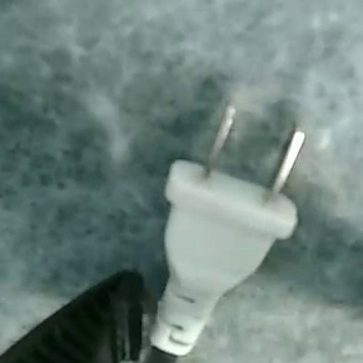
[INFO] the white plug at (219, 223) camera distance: 11.1 centimeters.
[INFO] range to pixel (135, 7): 10.6 centimeters.
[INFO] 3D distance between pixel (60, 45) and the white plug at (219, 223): 4.6 centimeters.
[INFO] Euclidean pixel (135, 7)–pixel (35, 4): 1.9 centimeters.
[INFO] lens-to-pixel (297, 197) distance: 11.5 centimeters.
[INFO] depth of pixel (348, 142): 11.1 centimeters.
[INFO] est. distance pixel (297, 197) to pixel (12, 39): 6.4 centimeters.
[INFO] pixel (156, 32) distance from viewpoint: 10.7 centimeters.
